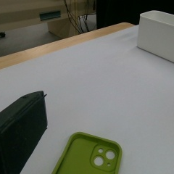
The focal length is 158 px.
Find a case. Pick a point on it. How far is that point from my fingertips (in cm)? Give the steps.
Where the fingertips would meet: pixel (117, 97), depth ≈ 11.4 cm
Case: pixel (90, 156), depth ≈ 21.3 cm
Forward = object depth - fingertip depth = 21.3 - 11.4 = 9.9 cm
Right of the fingertips ≈ -2.8 cm
Down from the fingertips ≈ 8.7 cm
Total distance = √(forward² + right² + down²) = √(9.9² + (-2.8)² + 8.7²) = 13.5 cm
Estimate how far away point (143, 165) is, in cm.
20.9
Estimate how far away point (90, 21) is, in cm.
212.1
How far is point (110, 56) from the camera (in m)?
0.432
